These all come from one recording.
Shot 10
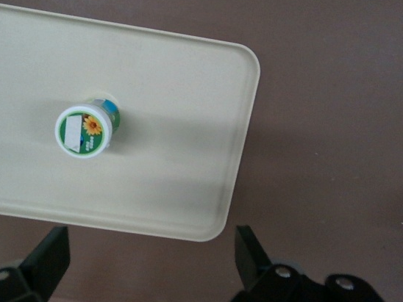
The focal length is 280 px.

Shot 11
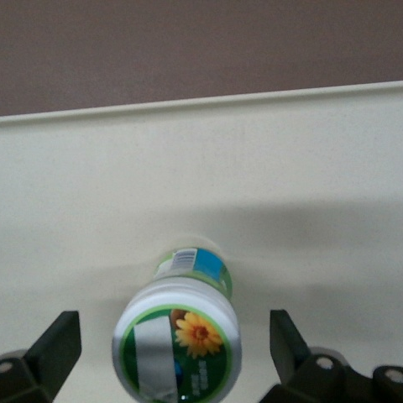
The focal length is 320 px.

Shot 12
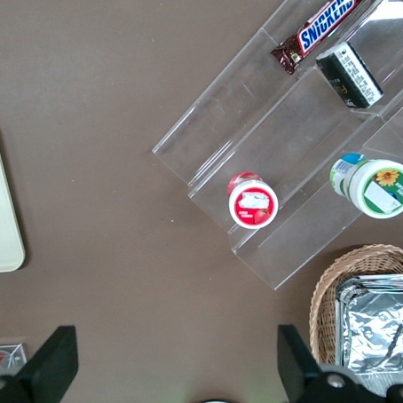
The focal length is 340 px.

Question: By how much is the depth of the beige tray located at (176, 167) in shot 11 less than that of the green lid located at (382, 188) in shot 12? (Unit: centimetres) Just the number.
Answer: 11

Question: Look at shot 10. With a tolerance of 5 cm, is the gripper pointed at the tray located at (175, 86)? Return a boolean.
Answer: False

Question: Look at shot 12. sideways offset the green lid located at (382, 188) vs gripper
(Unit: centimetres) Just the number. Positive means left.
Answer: -18

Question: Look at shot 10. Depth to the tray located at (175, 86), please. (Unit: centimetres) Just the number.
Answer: 35

